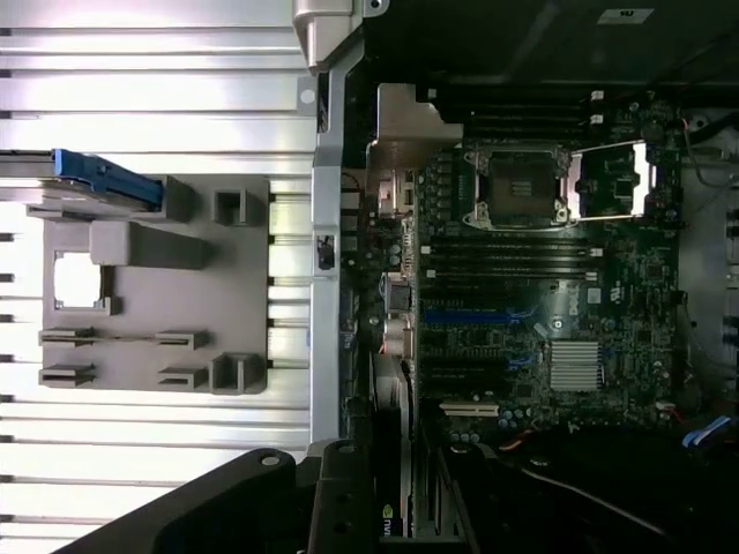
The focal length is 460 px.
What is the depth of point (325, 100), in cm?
27.9
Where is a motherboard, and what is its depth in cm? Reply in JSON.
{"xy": [545, 256], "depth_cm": 40.7}
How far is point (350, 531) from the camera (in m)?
0.074
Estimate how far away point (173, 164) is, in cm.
44.0
